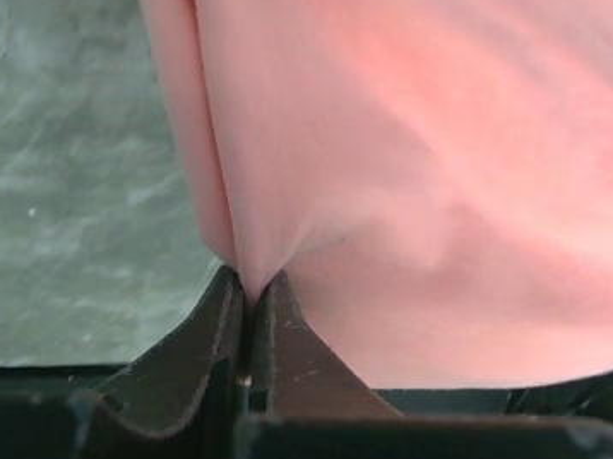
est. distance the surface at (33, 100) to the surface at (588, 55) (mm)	209
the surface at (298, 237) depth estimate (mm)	152
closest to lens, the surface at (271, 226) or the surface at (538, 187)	surface at (271, 226)
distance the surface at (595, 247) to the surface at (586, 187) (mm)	20
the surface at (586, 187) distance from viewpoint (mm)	219
